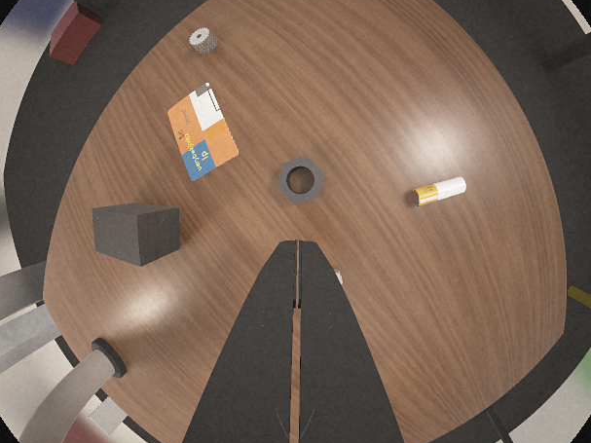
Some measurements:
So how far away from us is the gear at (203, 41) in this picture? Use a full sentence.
The gear at (203, 41) lies at roughly 0.149 m from the camera.
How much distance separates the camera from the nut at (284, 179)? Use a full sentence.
From the viewpoint of this photo, the nut at (284, 179) is 0.162 m away.
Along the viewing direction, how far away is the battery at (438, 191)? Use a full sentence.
The battery at (438, 191) has a depth from the camera of 0.151 m.
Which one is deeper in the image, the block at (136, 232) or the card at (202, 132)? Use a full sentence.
Seen from the camera, of the card at (202, 132) and the block at (136, 232) the further one is the card.
